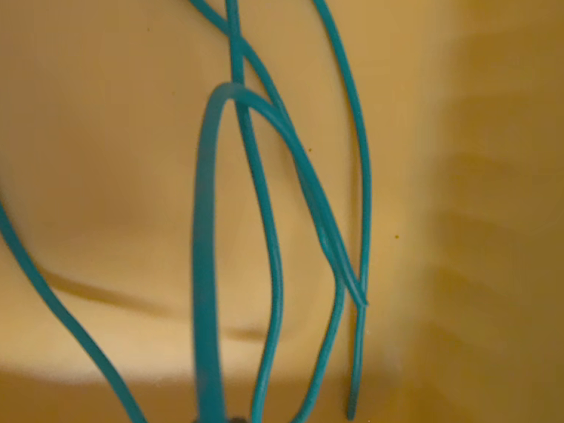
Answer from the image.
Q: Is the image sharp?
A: No, the image looks soft and somewhat blurry, especially toward the right side.
Q: Could you check which is nearer to the camera, the spot at (x=223, y=267) or the spot at (x=364, y=412)?
A: the spot at (x=223, y=267)
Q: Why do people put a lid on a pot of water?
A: A lid traps heat and steam, so the water boils sooner.
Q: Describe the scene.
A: Several teal, cable-like strands curve and cross over a smooth yellow-orange surface. One strand arches up close to the camera, and another lies apart from the rest on the left. The surface is otherwise mostly bare, with a few tiny dark specks.
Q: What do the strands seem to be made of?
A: They seem to be made of flexible plastic or rubber, or at least coated in it.
Q: Answer this for the image: the yellow tray seen at (x=557, y=138) closer to the camera than the spot at (x=346, y=264)?
A: yes
